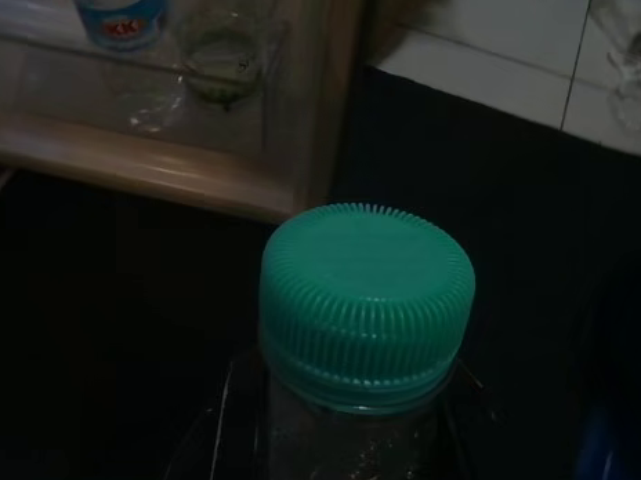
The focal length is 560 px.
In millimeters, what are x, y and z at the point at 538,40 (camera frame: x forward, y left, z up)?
(1002, -380, 350)

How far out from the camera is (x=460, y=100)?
931 mm

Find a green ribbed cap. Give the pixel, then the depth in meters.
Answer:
[365, 305], 0.066 meters

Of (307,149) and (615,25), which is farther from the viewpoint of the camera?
(615,25)

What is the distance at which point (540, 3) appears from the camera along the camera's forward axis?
1036 mm

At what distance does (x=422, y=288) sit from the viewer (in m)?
0.069

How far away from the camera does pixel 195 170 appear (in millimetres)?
743

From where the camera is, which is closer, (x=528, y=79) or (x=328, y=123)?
(x=328, y=123)

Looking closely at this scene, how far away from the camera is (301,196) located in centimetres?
64.3

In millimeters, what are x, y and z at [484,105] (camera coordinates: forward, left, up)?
(931, -267, 221)

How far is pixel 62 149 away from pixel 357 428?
0.767 metres

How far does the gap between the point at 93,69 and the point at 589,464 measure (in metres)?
0.721

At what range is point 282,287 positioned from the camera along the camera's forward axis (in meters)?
0.070

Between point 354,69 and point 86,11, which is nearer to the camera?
point 86,11

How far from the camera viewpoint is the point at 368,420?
0.240 feet

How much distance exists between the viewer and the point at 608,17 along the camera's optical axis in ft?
3.408

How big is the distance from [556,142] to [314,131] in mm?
574
